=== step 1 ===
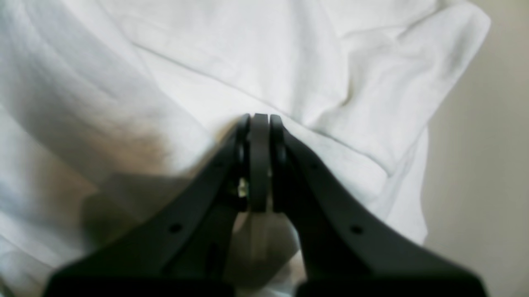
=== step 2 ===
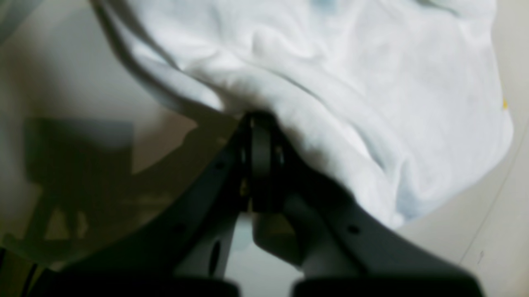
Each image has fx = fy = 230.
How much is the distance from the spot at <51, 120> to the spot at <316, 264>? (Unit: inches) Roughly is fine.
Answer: 5 inches
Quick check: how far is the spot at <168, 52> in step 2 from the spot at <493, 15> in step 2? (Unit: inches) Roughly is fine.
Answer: 9 inches
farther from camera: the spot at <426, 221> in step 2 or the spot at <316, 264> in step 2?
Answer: the spot at <426, 221> in step 2
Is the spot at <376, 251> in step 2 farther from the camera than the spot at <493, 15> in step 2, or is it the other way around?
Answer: the spot at <493, 15> in step 2
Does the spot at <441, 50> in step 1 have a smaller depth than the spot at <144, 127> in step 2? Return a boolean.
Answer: false
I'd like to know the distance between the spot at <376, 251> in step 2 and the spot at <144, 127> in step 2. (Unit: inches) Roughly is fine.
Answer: 5 inches
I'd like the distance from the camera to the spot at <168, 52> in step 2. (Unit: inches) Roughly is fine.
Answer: 4 inches
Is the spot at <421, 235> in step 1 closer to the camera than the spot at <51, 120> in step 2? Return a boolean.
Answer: false
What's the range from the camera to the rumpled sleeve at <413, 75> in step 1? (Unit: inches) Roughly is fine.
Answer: 6 inches
